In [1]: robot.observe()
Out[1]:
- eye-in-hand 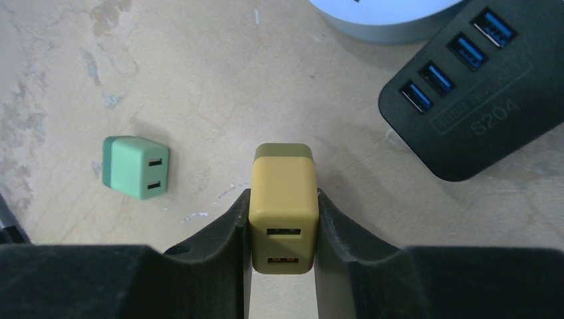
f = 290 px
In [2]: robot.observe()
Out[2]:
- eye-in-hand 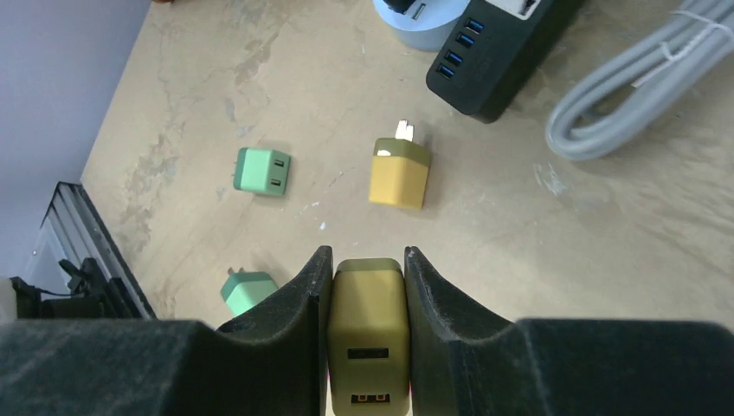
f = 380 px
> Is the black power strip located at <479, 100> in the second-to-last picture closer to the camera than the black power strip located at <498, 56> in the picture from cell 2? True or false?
True
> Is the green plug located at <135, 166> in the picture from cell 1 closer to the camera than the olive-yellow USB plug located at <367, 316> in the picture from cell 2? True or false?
False
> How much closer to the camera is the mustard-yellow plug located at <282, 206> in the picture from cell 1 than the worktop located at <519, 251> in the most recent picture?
5 inches
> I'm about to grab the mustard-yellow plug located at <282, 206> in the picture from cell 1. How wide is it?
1 inch
